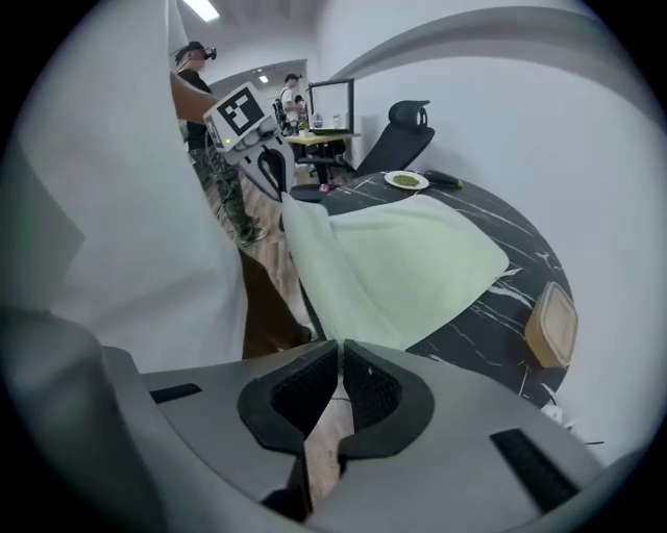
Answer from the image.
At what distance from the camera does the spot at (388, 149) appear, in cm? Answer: It's 75.5 cm away.
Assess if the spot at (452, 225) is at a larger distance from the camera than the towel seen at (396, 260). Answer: Yes
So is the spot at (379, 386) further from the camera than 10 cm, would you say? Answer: No
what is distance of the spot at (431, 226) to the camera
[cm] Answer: Roughly 33.3 cm from the viewpoint.
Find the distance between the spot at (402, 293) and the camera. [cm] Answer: Approximately 24.0 cm.
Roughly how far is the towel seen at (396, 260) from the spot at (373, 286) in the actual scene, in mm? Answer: approx 72 mm
